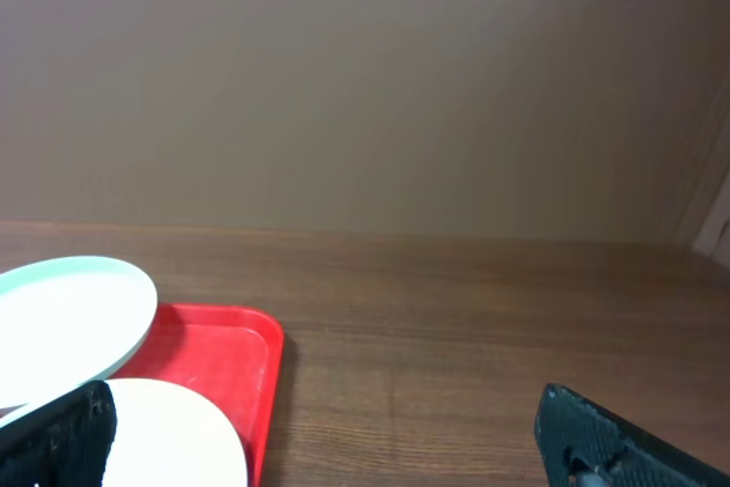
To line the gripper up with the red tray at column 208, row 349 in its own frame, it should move 0.104 m to the left and 0.174 m down.
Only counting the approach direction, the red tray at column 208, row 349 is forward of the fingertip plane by 0.237 m.
